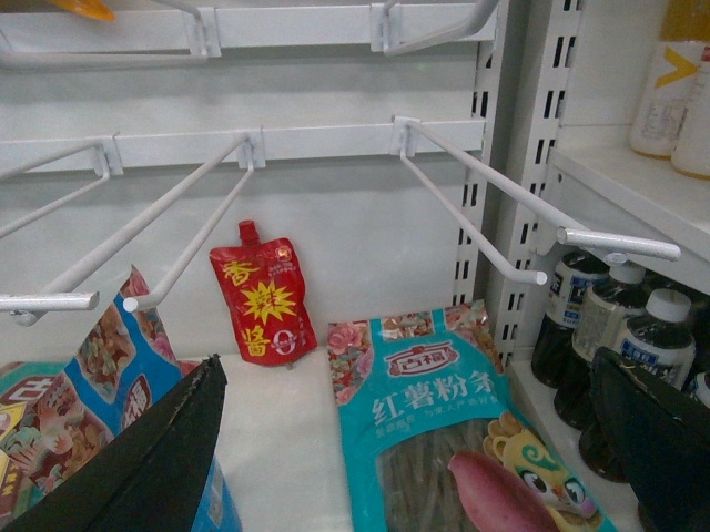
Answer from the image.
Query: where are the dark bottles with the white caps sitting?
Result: on the lower shelf at the right
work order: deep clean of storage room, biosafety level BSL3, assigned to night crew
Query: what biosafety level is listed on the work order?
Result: bsl3
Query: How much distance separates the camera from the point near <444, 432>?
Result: 39.1 centimetres
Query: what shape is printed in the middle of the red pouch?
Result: it has a yellow starburst printed on it.
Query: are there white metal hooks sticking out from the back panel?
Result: yes, several white prongs stick out from the rails.
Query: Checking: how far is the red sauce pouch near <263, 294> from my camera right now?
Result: 50.7 centimetres
